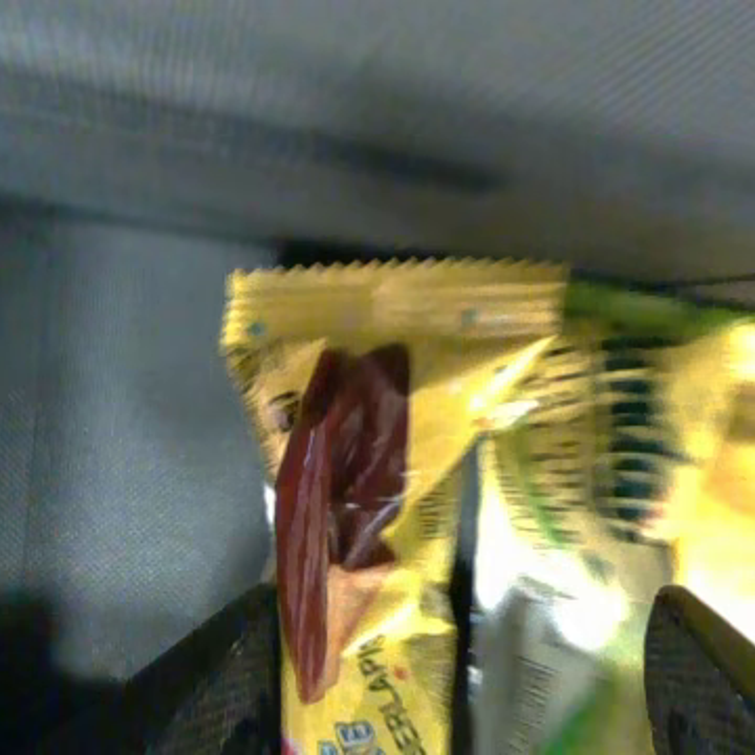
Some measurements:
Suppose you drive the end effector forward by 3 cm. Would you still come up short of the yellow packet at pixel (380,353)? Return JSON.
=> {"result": false}
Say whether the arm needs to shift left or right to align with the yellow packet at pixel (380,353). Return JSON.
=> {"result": "left"}
